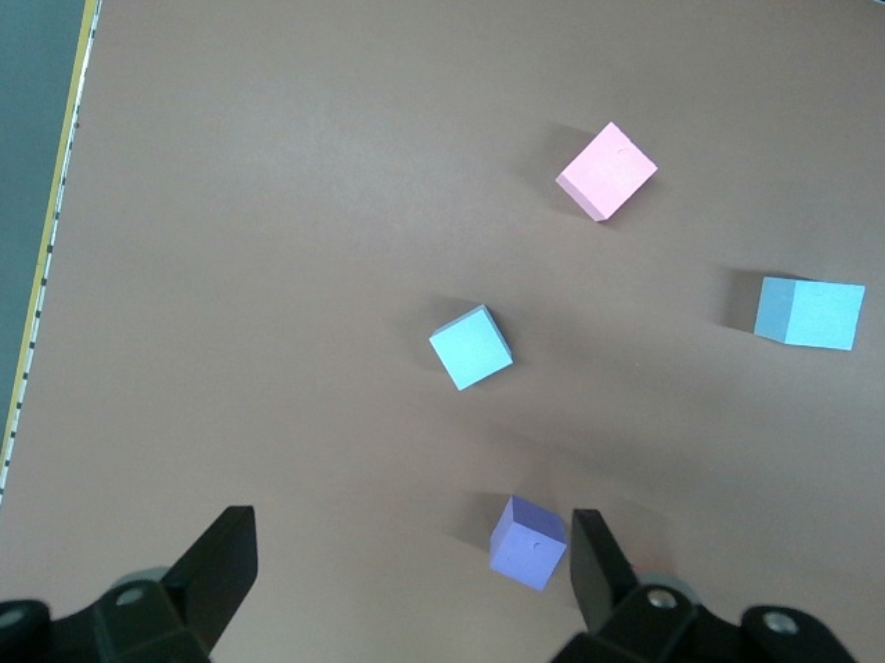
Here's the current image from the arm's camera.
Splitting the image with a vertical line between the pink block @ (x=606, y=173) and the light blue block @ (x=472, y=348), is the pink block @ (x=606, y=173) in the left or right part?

right

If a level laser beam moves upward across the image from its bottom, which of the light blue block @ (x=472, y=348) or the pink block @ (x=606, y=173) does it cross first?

the light blue block

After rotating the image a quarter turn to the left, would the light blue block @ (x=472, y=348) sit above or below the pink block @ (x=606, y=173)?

below

